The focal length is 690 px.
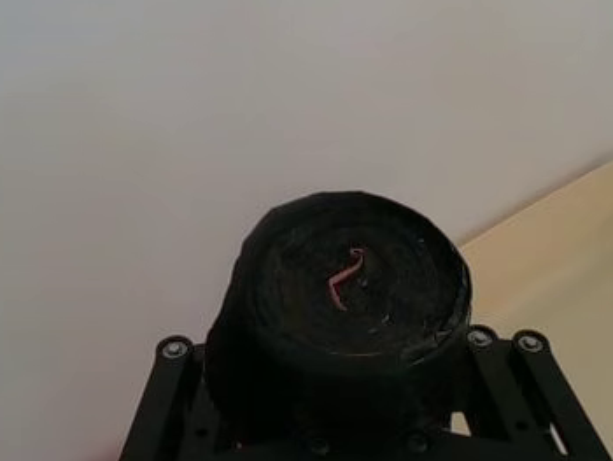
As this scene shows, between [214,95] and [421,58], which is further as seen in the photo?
[421,58]

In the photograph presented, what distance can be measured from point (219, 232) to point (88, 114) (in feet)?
0.33

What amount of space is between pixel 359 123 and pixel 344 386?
29.7 cm

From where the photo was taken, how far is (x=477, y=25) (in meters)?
0.43

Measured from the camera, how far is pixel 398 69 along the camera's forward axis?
1.332 feet

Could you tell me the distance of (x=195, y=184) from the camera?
0.35m

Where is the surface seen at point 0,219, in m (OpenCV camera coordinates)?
(-0.131, -0.005, 0.300)

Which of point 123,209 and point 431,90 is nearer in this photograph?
point 123,209

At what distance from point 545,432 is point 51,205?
9.54 inches

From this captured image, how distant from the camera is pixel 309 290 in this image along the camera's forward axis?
5.49 inches

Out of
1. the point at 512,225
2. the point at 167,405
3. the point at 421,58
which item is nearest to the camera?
the point at 167,405

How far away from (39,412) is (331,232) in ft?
0.87

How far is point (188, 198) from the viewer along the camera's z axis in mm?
356

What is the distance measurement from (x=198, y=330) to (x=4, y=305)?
0.11 m

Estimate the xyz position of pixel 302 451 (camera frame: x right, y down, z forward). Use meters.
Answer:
(-0.001, 0.041, 0.128)

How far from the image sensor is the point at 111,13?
0.947 ft

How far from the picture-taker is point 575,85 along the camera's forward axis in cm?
52.1

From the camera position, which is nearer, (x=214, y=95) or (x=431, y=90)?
(x=214, y=95)

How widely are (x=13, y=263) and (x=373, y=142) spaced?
21.5 cm

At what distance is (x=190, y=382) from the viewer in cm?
15.8

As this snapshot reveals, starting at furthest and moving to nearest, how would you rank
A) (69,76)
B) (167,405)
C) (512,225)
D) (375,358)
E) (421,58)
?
(512,225)
(421,58)
(69,76)
(167,405)
(375,358)

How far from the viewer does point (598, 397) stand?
47.6 cm

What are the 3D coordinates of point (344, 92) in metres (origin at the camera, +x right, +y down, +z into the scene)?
(0.021, -0.078, 0.388)
